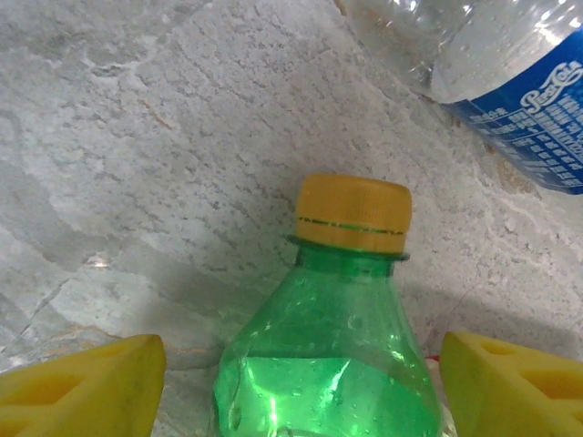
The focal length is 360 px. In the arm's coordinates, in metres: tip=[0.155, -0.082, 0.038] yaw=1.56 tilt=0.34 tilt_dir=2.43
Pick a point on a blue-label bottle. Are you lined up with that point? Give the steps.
Blue-label bottle: at (510, 82)
Where the gripper would land: (300, 353)
Error right in the image ≈ 0.040 m
Error up in the image ≈ 0.065 m
Image right, in the arm's axes = (cos(yaw), sin(yaw)) = (cos(1.56), sin(1.56)) = (0.011, 1.000)
Image up, in the arm's axes = (-sin(yaw), cos(yaw)) = (-1.000, 0.011)
Move = error right * image right + error up * image up = 0.040 * (0.011, 1.000) + 0.065 * (-1.000, 0.011) = (-0.065, 0.041) m
New position = tip + move = (0.155, -0.082) + (-0.065, 0.041) = (0.090, -0.041) m
Length of the move = sqrt((-0.065)^2 + 0.041^2) = 0.077 m
Lined up (within 0.02 m)? 0.077 >= 0.02, so no
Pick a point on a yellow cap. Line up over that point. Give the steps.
Yellow cap: at (352, 212)
Where the gripper would land: (300, 353)
Error right in the image ≈ 0.014 m
Error up in the image ≈ 0.037 m
Image right, in the arm's axes = (cos(yaw), sin(yaw)) = (cos(1.56), sin(1.56)) = (0.011, 1.000)
Image up, in the arm's axes = (-sin(yaw), cos(yaw)) = (-1.000, 0.011)
Move = error right * image right + error up * image up = 0.014 * (0.011, 1.000) + 0.037 * (-1.000, 0.011) = (-0.037, 0.014) m
New position = tip + move = (0.155, -0.082) + (-0.037, 0.014) = (0.118, -0.068) m
Length of the move = sqrt((-0.037)^2 + 0.014^2) = 0.040 m
Already lined up (within 0.02 m)? 0.040 >= 0.02, so no
